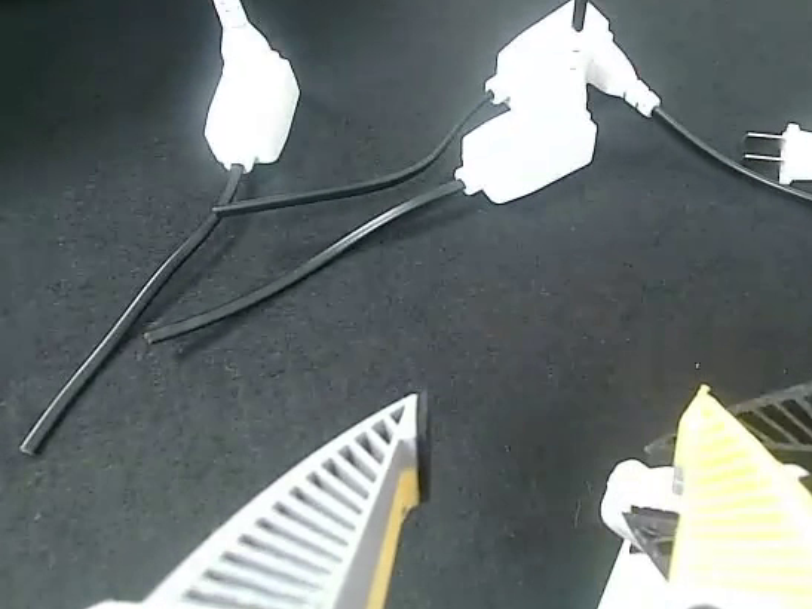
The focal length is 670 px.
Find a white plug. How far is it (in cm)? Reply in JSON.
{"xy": [256, 98], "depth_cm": 27.7}
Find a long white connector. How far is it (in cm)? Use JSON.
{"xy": [542, 140], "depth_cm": 26.2}
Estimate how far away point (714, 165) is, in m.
0.27
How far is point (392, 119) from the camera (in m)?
0.29
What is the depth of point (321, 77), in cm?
30.8
